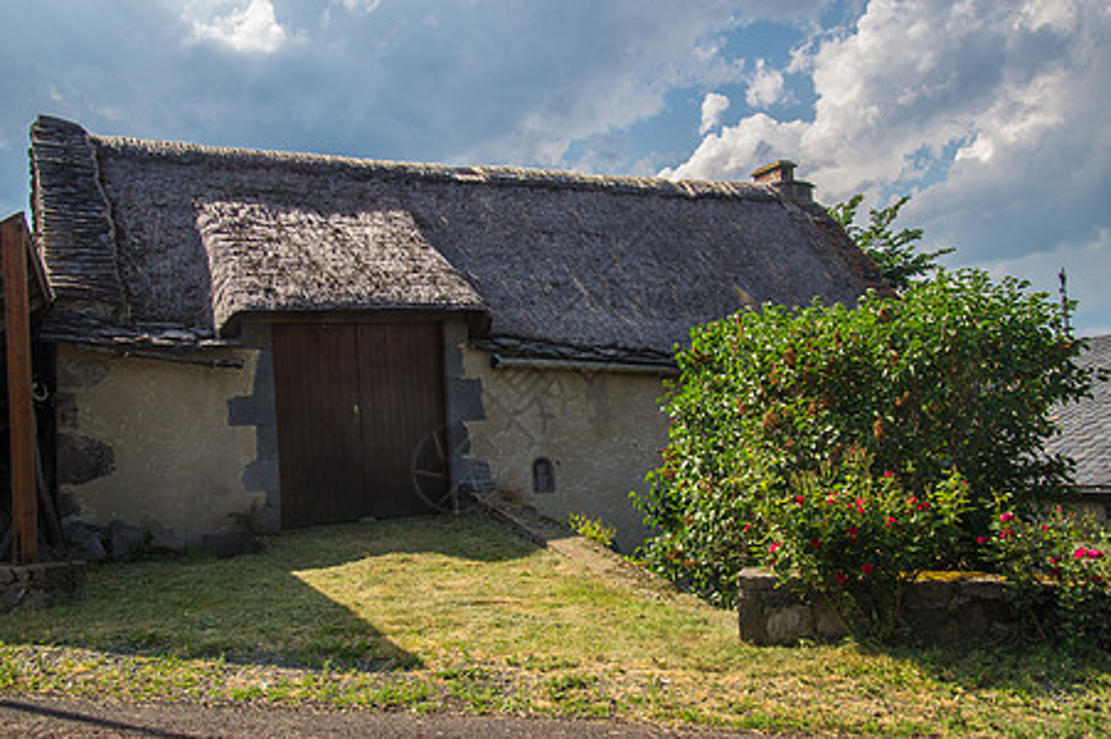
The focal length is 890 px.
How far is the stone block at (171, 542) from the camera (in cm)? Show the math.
Opposite edges: (149, 543), (188, 543)
Actual span ≈ 33.9 cm
Span in pixels = 188 − 149 = 39 px
Depth = focal length × actual span ÷ span in pixels = 890 × 33.9 ÷ 39 = 773.6 cm
